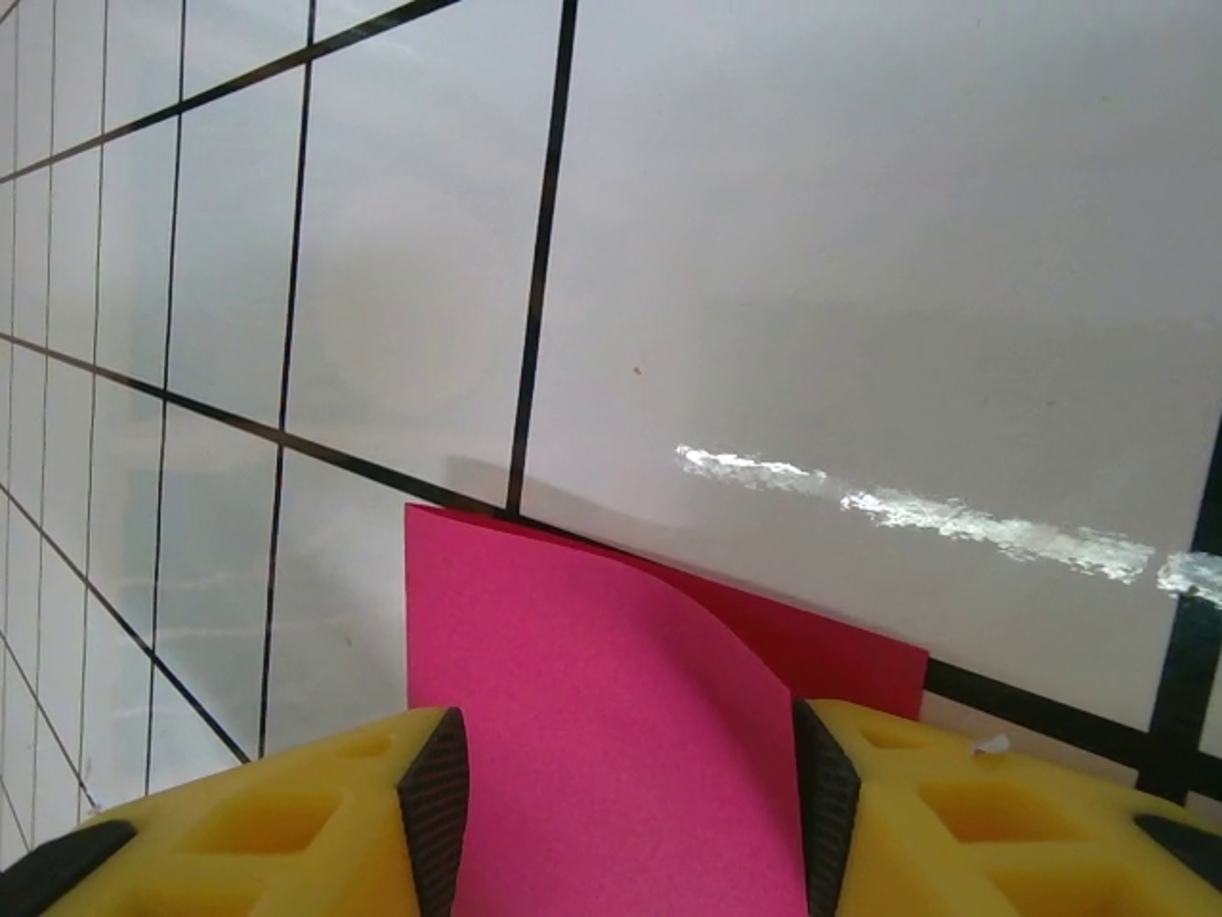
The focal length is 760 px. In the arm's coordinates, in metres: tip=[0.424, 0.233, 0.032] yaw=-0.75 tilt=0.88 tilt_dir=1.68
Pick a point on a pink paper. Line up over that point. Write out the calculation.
Pink paper: pixel (634, 784)
Going straight down, the gripper lands at: (699, 720)
Offset right in the image ≈ -0.014 m
Offset up in the image ≈ -0.012 m
Image right, in the arm's axes = (cos(yaw), sin(yaw)) = (cos(-0.75), sin(-0.75)) = (0.732, -0.682)
Image up, in the arm's axes = (-sin(yaw), cos(yaw)) = (0.682, 0.732)
Move = offset right × image right + offset up × image up = -0.014 × (0.732, -0.682) + (-0.012) × (0.682, 0.732) = (-0.018, 0.001) m
New position = tip + move = (0.424, 0.233) + (-0.018, 0.001) = (0.406, 0.234) m
Distance to move = √((-0.018)² + 0.001²) = 0.018 m
Already lined up (within 0.02 m)? 0.018 < 0.02, so yes
